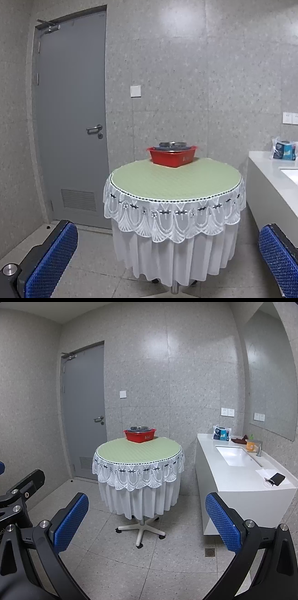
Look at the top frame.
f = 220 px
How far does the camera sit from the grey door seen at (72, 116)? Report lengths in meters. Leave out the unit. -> 1.783
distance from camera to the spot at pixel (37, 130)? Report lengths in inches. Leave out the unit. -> 73.7
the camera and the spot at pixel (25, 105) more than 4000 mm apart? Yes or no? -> No.
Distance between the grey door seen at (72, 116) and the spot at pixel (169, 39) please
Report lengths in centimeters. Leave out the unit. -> 100.2
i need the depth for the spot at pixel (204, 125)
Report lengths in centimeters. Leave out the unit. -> 163.7
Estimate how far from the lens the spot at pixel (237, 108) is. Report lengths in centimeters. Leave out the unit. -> 156.8
